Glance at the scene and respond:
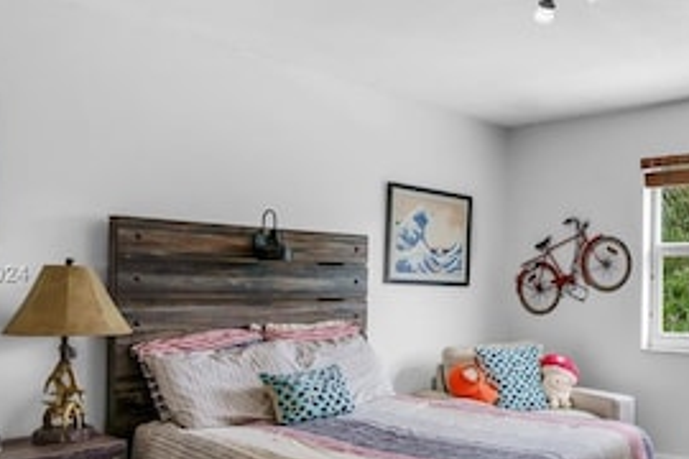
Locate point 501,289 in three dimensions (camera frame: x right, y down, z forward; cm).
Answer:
(118, 45, 556)

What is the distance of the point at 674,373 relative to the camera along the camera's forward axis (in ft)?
14.7

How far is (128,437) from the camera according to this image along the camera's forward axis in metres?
3.69

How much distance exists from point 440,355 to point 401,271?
0.67m

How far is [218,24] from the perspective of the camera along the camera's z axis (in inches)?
151

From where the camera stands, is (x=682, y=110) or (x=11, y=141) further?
(x=682, y=110)

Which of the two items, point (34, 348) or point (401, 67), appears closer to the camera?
point (34, 348)

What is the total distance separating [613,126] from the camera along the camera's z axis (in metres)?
4.94

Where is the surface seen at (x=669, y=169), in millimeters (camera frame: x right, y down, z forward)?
(2077, -393, 4569)

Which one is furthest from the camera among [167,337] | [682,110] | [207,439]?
[682,110]

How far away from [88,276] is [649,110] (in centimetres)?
344

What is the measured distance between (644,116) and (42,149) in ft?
11.3

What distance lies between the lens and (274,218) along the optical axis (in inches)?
170

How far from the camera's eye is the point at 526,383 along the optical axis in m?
4.41

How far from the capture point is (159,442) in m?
3.45

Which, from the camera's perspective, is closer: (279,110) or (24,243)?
(24,243)

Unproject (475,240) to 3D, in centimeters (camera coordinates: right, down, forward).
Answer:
(95, 8, 538)

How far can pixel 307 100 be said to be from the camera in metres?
4.50

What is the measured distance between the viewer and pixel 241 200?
4.22m

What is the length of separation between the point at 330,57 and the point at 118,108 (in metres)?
1.08

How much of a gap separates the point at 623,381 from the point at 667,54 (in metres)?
2.21

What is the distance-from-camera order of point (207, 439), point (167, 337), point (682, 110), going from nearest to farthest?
point (207, 439) < point (167, 337) < point (682, 110)

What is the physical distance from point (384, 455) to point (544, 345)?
2709 millimetres
